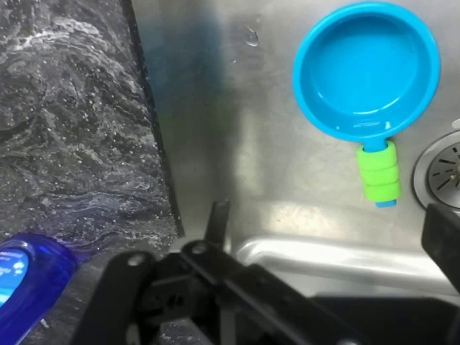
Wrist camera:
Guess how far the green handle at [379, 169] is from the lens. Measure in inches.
13.5
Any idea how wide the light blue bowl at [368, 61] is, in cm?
11.6
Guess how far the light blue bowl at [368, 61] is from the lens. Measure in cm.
32.6
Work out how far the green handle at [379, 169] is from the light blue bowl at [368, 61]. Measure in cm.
10.1
